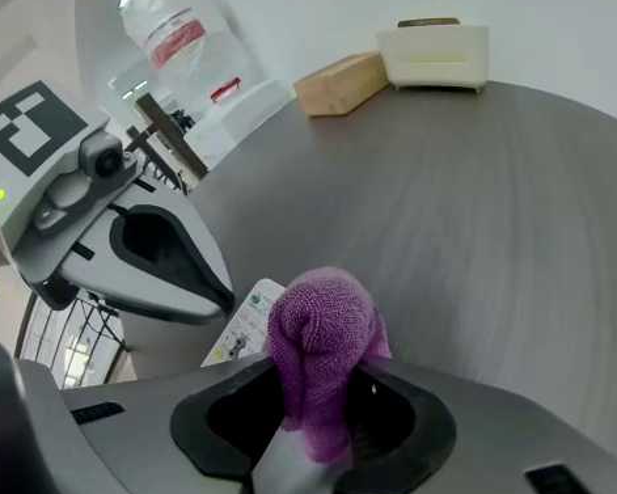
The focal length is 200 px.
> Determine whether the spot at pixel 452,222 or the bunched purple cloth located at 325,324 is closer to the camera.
the bunched purple cloth located at 325,324
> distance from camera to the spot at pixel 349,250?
171 mm
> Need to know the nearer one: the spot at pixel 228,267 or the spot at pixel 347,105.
the spot at pixel 228,267
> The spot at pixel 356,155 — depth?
251 mm
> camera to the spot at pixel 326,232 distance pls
193 mm
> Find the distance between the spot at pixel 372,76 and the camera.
335 mm
